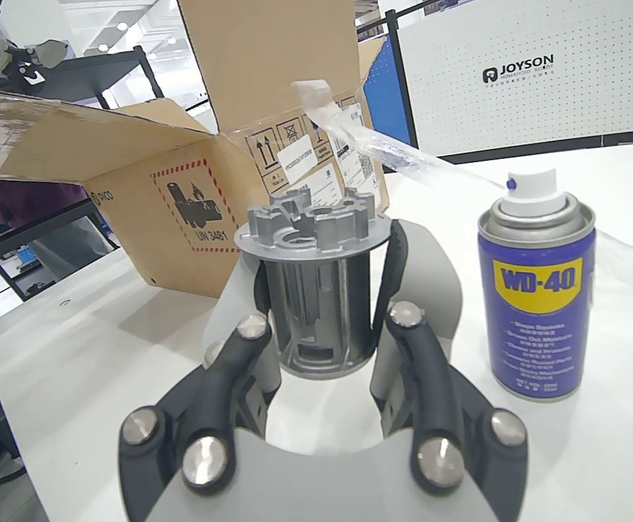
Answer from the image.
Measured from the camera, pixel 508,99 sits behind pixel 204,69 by 1.693 m.
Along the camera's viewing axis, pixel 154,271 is 0.432 m out.
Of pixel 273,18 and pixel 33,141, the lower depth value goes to pixel 33,141.
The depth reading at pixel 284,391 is 0.224 m.
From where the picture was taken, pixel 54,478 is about 0.224 m away.
